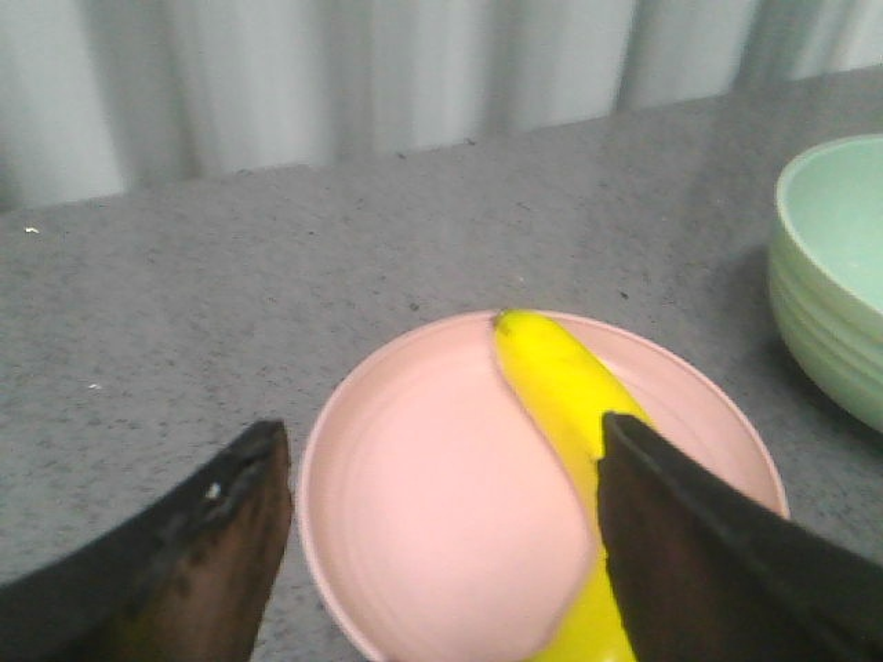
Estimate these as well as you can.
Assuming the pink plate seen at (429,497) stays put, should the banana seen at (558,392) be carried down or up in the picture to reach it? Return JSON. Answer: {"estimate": "down"}
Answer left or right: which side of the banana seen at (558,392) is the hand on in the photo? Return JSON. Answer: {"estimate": "left"}
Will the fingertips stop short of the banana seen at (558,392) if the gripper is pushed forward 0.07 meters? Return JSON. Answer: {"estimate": true}
